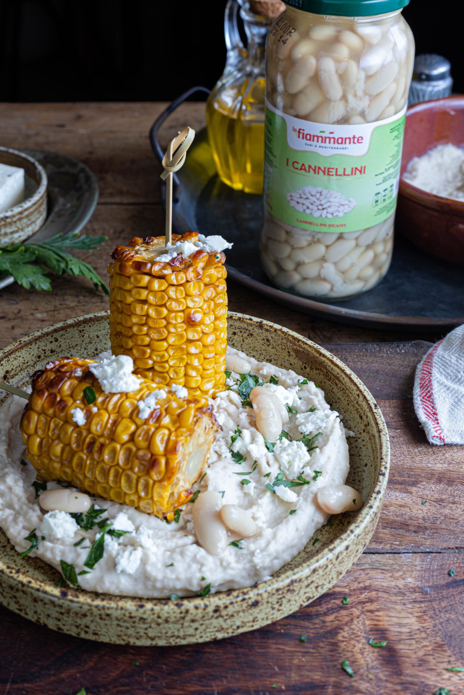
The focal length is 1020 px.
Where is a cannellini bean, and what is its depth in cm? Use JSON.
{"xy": [210, 523], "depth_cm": 41.4}
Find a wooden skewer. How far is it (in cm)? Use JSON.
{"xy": [172, 167], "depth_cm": 45.4}
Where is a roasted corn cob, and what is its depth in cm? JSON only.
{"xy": [115, 438], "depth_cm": 41.6}
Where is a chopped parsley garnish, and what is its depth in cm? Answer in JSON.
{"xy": [97, 549], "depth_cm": 40.7}
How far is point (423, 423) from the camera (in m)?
0.514
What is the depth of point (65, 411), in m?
0.423
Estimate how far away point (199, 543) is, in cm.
41.3
